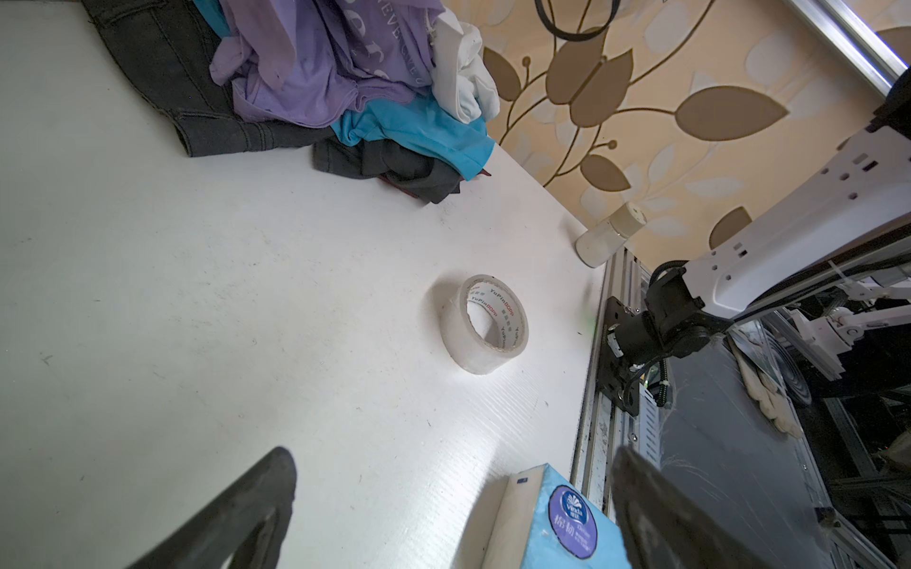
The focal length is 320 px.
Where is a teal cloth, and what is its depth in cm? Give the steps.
Position in the image: (419, 125)
Opposite edges: (358, 112), (492, 150)
Apparent size = sqrt((492 - 358)^2 + (150 - 112)^2) = 139 px
True size: about 17.5 cm
Distance = focal length * true size / apparent size = 320 * 17.5 / 139 = 40.3 cm
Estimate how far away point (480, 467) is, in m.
0.297
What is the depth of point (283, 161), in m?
0.366
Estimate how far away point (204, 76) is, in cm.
33.3
